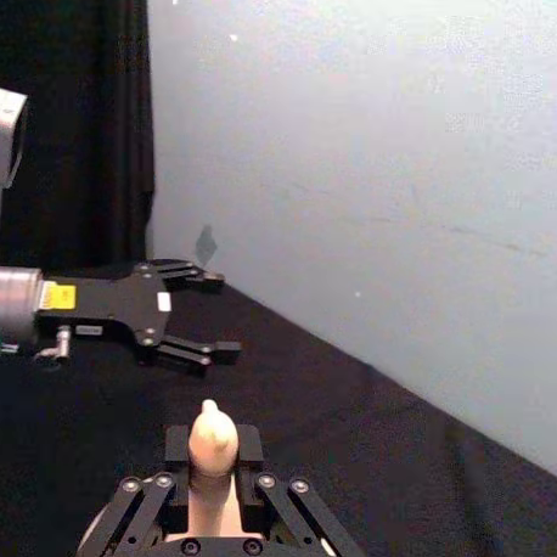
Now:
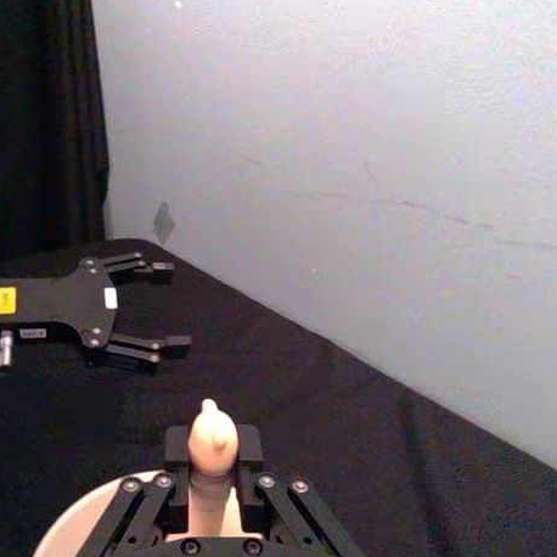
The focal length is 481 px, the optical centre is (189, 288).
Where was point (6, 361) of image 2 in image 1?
[64, 353]
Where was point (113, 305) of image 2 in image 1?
[166, 309]
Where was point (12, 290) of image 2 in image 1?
[72, 287]
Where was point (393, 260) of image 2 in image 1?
[440, 286]
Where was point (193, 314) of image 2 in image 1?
[233, 332]
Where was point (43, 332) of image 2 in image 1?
[98, 330]
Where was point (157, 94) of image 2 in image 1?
[207, 120]
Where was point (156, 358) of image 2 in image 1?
[206, 360]
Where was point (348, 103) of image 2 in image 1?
[399, 131]
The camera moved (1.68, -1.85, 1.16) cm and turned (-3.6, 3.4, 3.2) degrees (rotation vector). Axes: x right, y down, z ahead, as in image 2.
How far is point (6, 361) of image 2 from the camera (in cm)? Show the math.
Same point in image 1: (64, 353)
Lens distortion: small
Corrected for the turn = (64, 353) rotated by (3.6, -3.4, -3.2) degrees = (37, 331)
Disparity in x = 37 - 6 = 31 px
Pixels from centre = 37 - 189 = -152 px
Depth = (focal length * move right - pixels from centre * move ahead) / disparity = (481 * 1.68 - (-152) * 1.16) / 31 = (808.08 - (-176.32)) / 31 = 984.4 / 31 = 31.8 cm
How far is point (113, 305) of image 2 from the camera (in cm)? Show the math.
Same point in image 1: (166, 309)
Lens distortion: small
Corrected for the turn = (166, 309) rotated by (3.6, -3.4, -3.2) degrees = (138, 281)
Disparity in x = 138 - 113 = 25 px
Pixels from centre = 138 - 189 = -51 px
Depth = (focal length * move right - pixels from centre * move ahead) / disparity = (481 * 1.68 - (-51) * 1.16) / 25 = (808.08 - (-59.16)) / 25 = 867.24 / 25 = 34.7 cm
